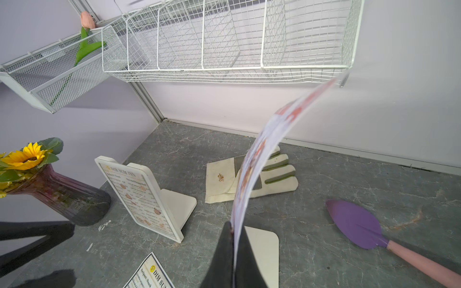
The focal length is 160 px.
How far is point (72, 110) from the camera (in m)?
0.543
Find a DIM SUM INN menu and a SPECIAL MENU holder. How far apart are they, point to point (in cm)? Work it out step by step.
DIM SUM INN menu: pixel (149, 276), depth ≈ 36.4 cm
SPECIAL MENU holder: pixel (160, 209), depth ≈ 34.2 cm
Gap across the image ≈ 15.4 cm
Depth gap = 36.4 - 34.2 = 2.2 cm
Distance = √(gap across the image² + depth gap²) = √(15.4² + 2.2²) = 15.6 cm
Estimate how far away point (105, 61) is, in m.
0.459
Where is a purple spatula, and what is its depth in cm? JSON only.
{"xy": [356, 222], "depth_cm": 32.6}
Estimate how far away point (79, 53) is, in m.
0.491
